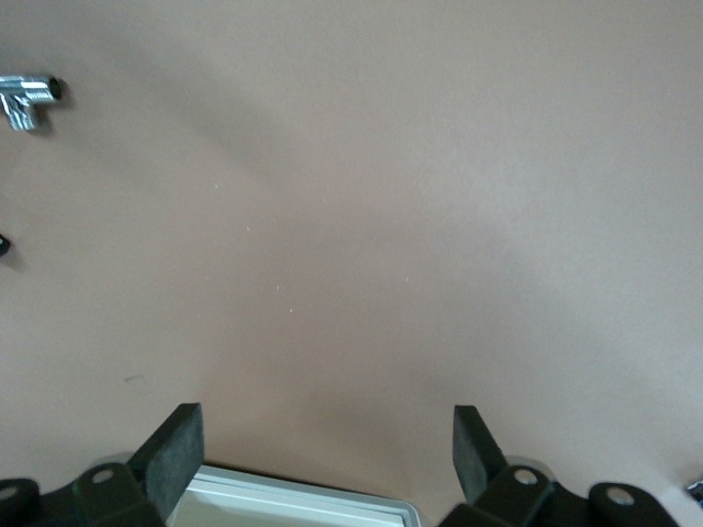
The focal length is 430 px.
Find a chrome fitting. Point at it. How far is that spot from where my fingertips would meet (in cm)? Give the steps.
Where the fingertips would meet: at (328, 429), depth ~ 16.4 cm
Chrome fitting: at (28, 100), depth ~ 29.7 cm
Ahead = object depth - fingertip depth = 29.7 - 16.4 = 13.3 cm
Right of the fingertips ~ -22.0 cm
Down from the fingertips ~ -18.0 cm
Straight-line distance = sqrt(ahead**2 + right**2 + down**2) = sqrt(13.3**2 + (-22.0)**2 + (-18.0)**2) = 31.4 cm
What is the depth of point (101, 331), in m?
0.392
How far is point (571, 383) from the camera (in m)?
0.443
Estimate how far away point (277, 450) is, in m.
0.464
